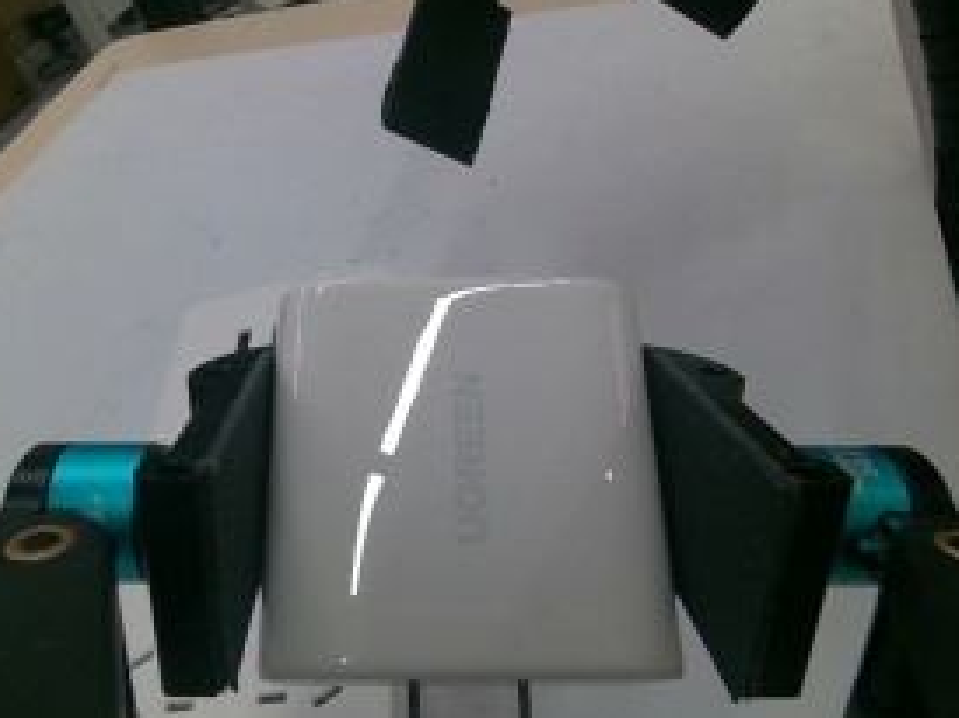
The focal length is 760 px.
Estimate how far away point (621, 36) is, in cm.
40.6
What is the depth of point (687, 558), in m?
0.077
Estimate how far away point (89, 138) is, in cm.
50.8
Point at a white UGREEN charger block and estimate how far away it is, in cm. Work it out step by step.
Location: (467, 548)
Edges: (472, 281), (472, 677)
Apparent span = 677 − 281 = 396 px
Real span ≈ 4.3 cm
Distance = focal length × real span / apparent span = 760 × 4.3 / 396 = 8.3 cm
